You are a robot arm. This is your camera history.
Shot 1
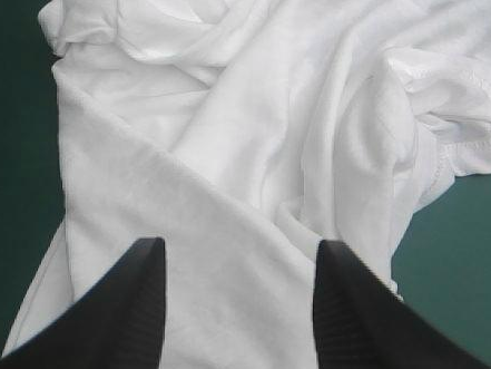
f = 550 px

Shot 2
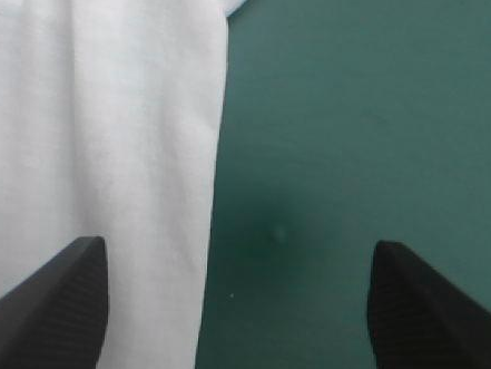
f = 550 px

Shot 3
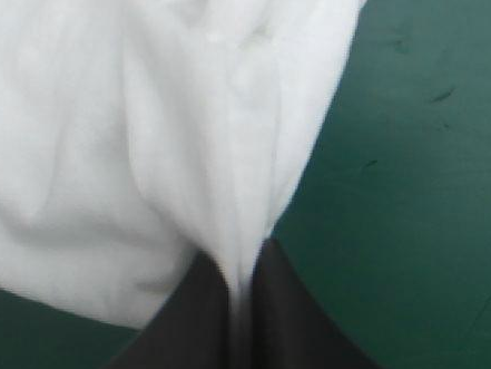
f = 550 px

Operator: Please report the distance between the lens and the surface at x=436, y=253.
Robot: 7.6 in
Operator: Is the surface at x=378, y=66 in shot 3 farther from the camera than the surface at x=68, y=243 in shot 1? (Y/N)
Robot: N
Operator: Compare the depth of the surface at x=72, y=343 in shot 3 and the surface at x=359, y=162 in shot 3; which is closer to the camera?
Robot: the surface at x=359, y=162 in shot 3
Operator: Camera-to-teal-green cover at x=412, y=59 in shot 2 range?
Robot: 7.3 in
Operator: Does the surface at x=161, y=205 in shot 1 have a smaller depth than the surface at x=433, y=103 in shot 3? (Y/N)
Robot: N
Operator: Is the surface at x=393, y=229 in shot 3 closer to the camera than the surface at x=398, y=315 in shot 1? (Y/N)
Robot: N
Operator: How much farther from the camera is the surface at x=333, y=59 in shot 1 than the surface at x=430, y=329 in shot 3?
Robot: 4.6 in
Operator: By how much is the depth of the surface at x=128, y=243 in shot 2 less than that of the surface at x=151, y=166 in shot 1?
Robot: 5.6 in
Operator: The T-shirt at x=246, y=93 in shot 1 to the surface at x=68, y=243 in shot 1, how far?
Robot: 5.2 in
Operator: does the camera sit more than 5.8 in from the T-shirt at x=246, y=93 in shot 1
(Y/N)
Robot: Y
